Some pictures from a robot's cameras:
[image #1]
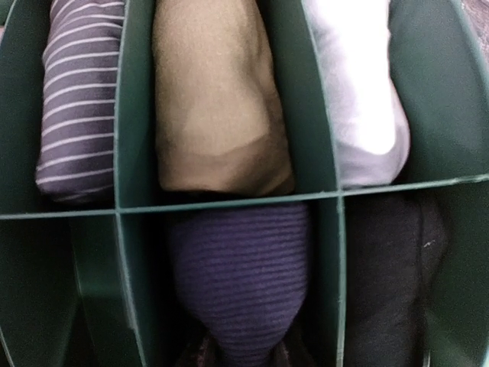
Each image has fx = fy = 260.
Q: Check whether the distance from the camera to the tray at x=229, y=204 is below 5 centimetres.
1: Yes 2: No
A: 2
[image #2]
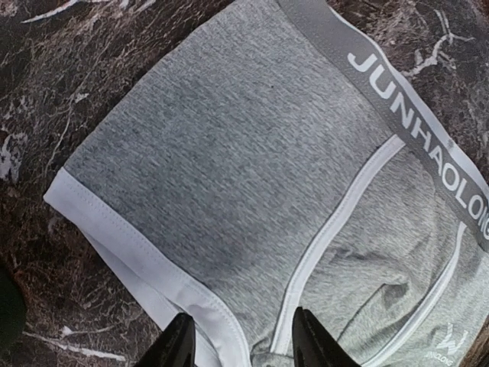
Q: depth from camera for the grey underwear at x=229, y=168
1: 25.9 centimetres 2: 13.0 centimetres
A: 2
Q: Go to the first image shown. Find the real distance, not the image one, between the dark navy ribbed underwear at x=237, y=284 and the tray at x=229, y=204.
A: 2.2 centimetres
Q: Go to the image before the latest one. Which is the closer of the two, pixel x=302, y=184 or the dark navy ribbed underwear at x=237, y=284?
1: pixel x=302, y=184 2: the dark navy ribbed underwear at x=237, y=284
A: 2
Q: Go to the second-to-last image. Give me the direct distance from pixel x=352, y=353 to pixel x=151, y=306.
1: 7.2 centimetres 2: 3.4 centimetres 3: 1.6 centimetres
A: 1
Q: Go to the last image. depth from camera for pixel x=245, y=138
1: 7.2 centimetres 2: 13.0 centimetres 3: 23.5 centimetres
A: 2
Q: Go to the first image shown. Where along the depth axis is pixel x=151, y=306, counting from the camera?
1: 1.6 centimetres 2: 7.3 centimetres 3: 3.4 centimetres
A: 2
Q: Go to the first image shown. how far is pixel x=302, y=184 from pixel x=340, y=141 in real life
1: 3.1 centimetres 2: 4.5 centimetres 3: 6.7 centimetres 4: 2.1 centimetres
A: 4
